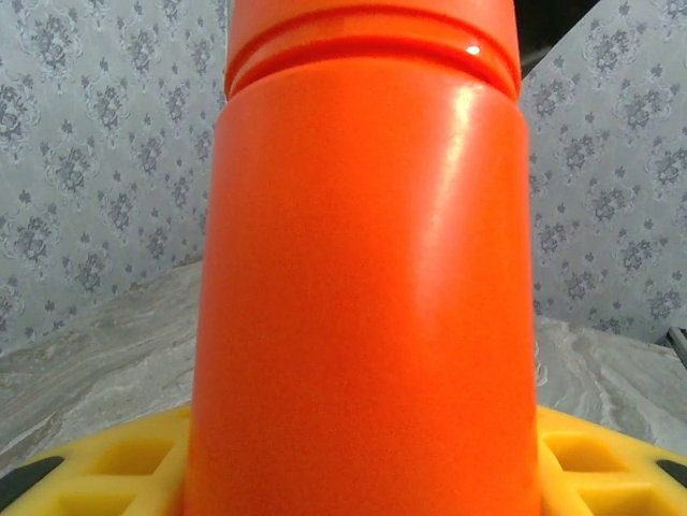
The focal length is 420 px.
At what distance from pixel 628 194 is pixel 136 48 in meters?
0.68

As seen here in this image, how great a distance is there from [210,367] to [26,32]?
0.51 meters

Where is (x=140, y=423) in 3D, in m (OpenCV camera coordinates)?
(-0.036, 0.029, 0.073)

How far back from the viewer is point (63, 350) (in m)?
0.44

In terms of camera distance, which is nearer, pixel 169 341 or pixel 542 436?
pixel 542 436

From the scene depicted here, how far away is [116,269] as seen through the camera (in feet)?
1.84

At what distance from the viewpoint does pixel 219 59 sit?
667 millimetres

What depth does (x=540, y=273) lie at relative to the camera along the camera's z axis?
26.02 inches

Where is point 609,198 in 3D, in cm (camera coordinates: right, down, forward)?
(37.0, -8.5, 59.3)

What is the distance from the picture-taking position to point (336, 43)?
54 millimetres

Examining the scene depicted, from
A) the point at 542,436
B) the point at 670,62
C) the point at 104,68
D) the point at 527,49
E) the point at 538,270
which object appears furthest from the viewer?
the point at 538,270

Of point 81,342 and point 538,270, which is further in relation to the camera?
point 538,270

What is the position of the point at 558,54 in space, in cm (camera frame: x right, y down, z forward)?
(28.0, -27.2, 55.6)

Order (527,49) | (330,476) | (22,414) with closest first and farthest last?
(330,476)
(527,49)
(22,414)

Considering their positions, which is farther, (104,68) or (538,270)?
(538,270)

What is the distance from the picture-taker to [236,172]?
0.184ft

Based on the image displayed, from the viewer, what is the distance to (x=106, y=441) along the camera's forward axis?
0.219 feet

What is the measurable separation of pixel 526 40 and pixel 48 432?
0.43 metres

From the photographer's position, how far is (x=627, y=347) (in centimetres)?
55.6

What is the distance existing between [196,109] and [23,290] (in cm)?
34.8

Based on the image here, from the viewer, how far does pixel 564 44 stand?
0.55m

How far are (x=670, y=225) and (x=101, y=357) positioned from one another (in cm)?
73.3

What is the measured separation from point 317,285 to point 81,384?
0.45m
